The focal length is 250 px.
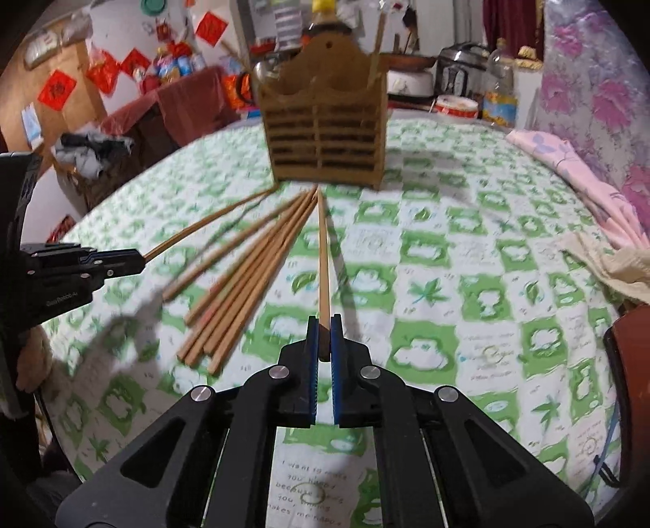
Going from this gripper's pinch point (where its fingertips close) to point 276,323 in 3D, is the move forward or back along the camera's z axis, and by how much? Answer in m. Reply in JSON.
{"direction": "forward", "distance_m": 0.034}

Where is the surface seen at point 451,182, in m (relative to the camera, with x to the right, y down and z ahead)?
(0.160, -0.098, 0.279)

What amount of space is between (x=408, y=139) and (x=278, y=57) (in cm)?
210.5

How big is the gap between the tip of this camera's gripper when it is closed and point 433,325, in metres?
0.072

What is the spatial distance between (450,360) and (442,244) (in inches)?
4.21

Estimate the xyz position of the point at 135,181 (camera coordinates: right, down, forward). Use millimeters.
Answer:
(-457, -189, 452)

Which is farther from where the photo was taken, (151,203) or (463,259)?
(151,203)

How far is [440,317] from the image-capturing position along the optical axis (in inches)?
5.97

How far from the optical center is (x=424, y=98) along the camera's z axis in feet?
2.296

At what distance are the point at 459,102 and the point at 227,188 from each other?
647mm

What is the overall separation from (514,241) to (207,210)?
0.346 metres

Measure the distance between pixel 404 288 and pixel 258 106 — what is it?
258 mm

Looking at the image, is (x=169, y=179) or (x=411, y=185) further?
(x=169, y=179)

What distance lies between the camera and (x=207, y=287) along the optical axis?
19.0cm

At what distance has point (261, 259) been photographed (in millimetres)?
208

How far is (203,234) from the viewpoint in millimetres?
247

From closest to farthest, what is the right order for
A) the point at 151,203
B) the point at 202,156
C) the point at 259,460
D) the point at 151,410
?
the point at 259,460, the point at 151,410, the point at 151,203, the point at 202,156

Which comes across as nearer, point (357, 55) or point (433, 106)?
point (357, 55)

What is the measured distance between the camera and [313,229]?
234 millimetres

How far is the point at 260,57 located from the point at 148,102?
108.2 cm

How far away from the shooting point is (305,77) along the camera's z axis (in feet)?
0.848

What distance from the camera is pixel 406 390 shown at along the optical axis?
0.068 metres

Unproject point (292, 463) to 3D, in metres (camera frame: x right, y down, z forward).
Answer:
(-0.017, 0.104, 0.096)

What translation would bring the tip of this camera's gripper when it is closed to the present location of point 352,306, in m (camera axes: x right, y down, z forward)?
(0.017, -0.005, 0.038)

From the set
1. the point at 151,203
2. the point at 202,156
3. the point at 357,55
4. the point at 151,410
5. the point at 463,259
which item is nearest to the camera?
the point at 151,410

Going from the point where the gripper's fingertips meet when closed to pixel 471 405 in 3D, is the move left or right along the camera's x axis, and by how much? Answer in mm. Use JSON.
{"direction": "right", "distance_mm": 43}

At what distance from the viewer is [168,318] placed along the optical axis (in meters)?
0.169
